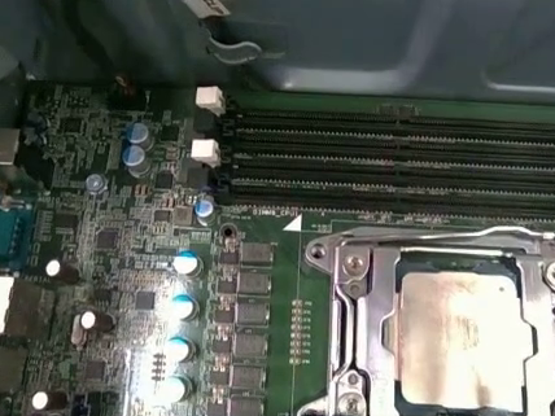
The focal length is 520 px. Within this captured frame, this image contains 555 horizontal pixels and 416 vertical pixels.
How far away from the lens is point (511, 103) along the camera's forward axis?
0.194 metres

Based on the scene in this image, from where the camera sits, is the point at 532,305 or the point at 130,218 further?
the point at 130,218

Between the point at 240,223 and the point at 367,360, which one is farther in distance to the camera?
the point at 240,223

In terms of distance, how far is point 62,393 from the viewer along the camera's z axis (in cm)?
16.6

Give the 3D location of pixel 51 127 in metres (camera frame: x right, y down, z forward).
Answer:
(-0.085, -0.030, 0.198)

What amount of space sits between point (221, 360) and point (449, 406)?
75 millimetres

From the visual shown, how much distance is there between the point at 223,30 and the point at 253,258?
0.077 meters

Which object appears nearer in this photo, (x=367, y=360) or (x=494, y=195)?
(x=367, y=360)

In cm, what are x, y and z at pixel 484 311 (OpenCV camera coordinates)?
(6.8, 3.4, 16.5)

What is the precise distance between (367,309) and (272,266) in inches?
1.40

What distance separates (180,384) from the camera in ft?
0.525

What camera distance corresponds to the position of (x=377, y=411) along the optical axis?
0.520ft

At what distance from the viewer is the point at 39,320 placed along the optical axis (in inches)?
6.68

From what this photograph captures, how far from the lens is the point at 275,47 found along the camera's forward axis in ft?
0.608

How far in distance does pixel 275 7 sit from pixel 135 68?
6.0cm

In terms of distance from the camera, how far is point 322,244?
7.09 inches

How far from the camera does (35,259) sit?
181 mm

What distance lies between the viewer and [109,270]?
0.591ft

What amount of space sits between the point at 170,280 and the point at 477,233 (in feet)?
0.357

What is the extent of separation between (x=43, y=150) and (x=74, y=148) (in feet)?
0.035

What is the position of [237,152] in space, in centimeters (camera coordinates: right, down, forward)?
(-1.4, -2.0, 18.9)
